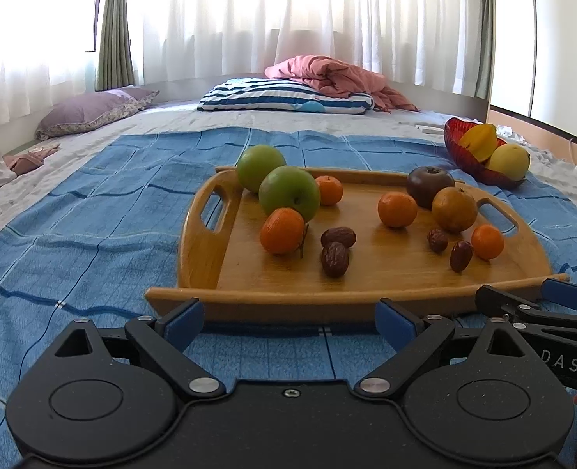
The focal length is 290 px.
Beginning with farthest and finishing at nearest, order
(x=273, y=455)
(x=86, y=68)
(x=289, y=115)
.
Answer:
(x=86, y=68), (x=289, y=115), (x=273, y=455)

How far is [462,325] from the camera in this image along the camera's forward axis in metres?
0.190

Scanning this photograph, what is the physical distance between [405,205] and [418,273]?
0.076 m

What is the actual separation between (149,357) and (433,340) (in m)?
0.084

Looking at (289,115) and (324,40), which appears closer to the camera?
(289,115)

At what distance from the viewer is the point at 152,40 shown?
130.5 cm

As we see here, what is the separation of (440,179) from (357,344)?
9.74 inches

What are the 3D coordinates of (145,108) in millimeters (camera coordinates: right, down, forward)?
(-789, -685, 1353)

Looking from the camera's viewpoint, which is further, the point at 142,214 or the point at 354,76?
the point at 354,76

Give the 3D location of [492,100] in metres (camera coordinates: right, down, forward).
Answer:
(1.259, -0.826, 1.331)

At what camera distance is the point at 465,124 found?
0.575 meters

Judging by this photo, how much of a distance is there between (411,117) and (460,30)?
3.218 feet

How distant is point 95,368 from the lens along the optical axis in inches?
2.25

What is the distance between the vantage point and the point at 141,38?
1274mm

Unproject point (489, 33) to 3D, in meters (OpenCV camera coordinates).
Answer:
(1.302, -1.297, 1.193)

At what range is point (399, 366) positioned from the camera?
0.216ft

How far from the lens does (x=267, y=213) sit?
0.899 feet

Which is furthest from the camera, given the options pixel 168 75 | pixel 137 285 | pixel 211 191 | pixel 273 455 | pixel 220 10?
pixel 168 75

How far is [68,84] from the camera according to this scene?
0.975 meters

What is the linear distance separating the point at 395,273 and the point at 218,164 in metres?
0.342

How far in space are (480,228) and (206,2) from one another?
1.761 m

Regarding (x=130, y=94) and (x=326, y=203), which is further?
(x=130, y=94)

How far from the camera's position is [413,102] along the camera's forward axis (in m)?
1.565
